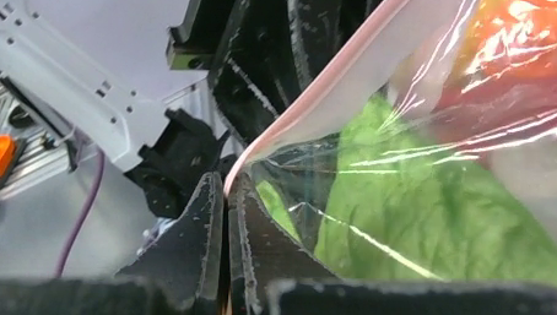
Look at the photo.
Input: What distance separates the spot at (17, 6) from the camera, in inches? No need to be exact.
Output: 17 in
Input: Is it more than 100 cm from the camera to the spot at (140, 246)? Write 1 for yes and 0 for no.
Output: 0
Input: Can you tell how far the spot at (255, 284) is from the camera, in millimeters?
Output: 75 mm
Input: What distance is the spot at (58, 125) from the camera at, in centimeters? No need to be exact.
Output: 81 cm
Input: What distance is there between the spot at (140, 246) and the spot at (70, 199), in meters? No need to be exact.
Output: 0.20 m
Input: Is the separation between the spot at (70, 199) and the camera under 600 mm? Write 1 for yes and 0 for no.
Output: 0
